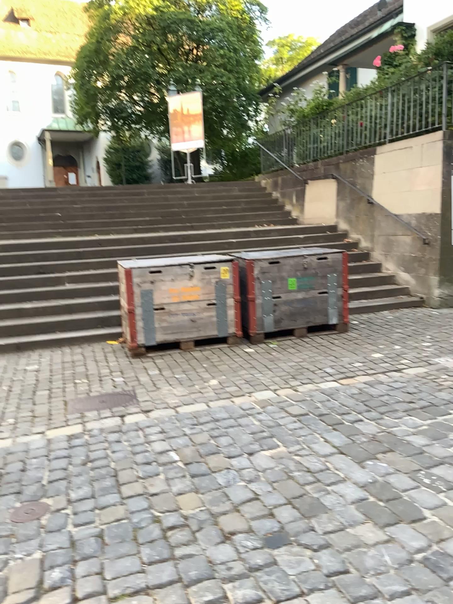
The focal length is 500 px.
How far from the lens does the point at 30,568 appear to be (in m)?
2.00

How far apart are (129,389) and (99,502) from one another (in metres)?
1.66

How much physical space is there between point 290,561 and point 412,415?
5.54 ft

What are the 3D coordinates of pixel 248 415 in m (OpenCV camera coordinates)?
(0.15, 0.83, 3.47)

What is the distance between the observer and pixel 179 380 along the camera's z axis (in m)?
4.28

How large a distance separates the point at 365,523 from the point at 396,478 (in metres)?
0.43

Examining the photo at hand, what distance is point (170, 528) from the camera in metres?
2.20

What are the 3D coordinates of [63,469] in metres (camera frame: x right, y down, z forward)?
(-0.91, 0.98, 2.83)

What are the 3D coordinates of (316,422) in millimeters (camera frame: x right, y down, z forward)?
(592, 829, 3275)

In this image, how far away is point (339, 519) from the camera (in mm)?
2215

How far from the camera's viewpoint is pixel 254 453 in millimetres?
2912

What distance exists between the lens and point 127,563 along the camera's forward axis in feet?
6.59

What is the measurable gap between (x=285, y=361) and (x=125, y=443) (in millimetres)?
2045

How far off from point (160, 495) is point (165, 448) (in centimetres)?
53

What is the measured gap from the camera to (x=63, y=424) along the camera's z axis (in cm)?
346

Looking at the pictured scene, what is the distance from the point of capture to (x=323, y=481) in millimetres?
2549

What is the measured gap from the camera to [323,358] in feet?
15.6
